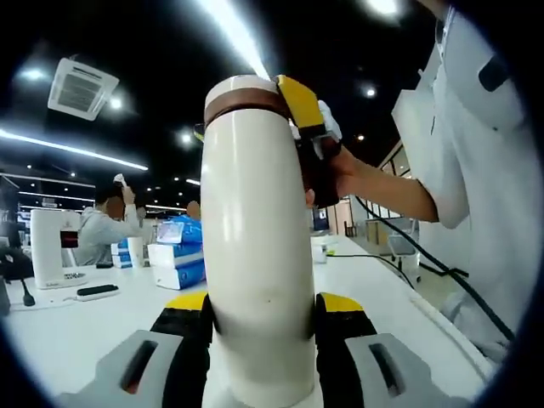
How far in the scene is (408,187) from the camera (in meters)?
0.24

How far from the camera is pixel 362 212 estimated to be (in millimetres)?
4950

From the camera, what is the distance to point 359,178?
0.23 metres

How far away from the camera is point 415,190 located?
245mm

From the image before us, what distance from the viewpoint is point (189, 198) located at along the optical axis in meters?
5.25

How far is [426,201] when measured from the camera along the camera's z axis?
0.801 ft

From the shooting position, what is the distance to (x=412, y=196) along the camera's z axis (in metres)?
0.24

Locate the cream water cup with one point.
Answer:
(255,255)

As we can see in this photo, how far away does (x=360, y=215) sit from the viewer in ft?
16.30
